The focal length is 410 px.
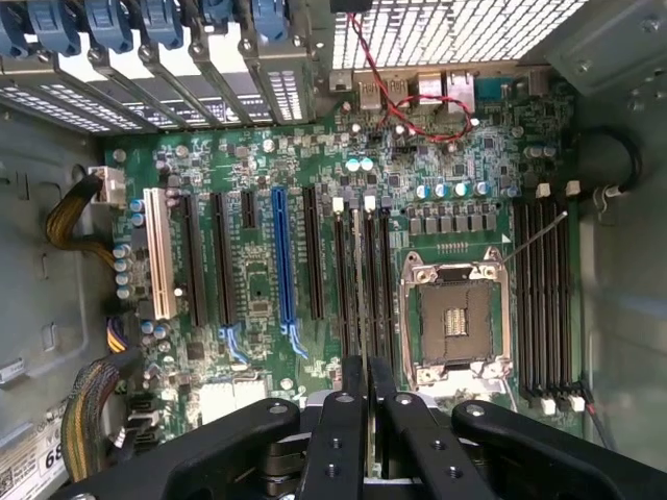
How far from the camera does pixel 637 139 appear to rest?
0.23 metres

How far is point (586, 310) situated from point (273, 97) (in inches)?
10.05

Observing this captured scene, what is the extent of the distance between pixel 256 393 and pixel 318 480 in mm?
227

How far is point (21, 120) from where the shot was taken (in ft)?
0.69

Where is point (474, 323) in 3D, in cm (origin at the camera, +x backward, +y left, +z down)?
(-28.9, -10.0, 4.8)

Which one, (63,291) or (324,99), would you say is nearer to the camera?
(63,291)

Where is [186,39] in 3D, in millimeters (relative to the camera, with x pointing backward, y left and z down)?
(-165, 60, -88)

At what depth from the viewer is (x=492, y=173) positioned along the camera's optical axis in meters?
0.28

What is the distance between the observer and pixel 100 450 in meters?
0.21

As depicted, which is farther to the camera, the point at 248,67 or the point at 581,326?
the point at 581,326

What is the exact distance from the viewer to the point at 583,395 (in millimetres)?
285

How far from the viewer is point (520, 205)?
11.12 inches

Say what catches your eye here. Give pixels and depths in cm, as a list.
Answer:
- vent grille [449, 25]: 19.1 cm

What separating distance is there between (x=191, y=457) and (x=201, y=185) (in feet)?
0.74

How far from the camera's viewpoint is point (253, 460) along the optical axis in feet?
0.31

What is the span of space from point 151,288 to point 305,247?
0.11 meters

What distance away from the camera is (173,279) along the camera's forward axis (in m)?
0.28

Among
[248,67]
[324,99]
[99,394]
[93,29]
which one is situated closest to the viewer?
[93,29]
